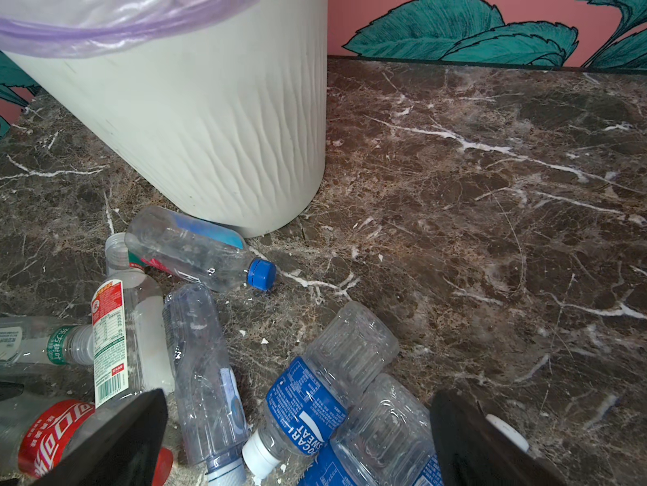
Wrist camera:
What's the range from the camera to the blue-labelled bottle at column 306, row 409 in millimetres? Tell me briefly. Depth: 218 mm.
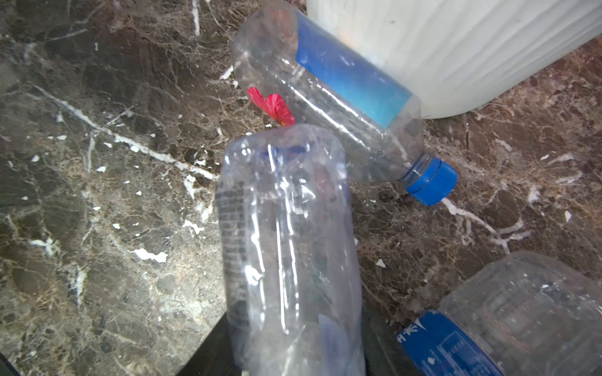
What's the range from the camera to the blue label at column 448, row 346 in millimetres? Tell me briefly. Depth: 125 mm.
